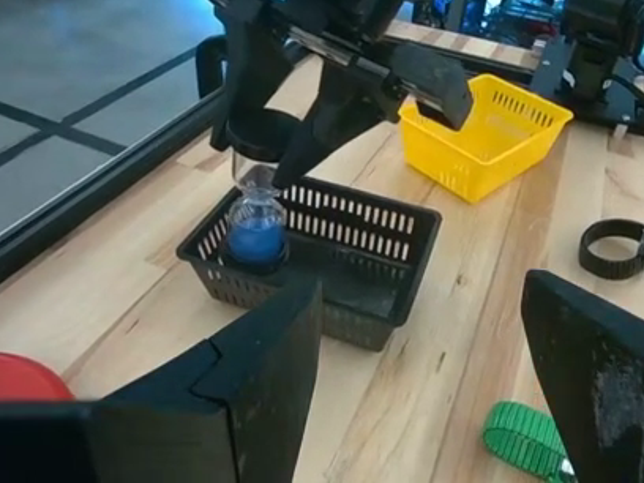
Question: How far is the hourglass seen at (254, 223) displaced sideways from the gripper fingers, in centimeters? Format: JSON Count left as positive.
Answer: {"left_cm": 9.2}

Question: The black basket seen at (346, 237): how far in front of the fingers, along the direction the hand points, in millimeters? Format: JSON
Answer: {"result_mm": 278}

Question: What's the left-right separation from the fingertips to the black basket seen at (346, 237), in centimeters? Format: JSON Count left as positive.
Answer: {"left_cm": 4.0}

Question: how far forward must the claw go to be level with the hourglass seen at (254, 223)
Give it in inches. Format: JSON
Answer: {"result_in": 8.1}

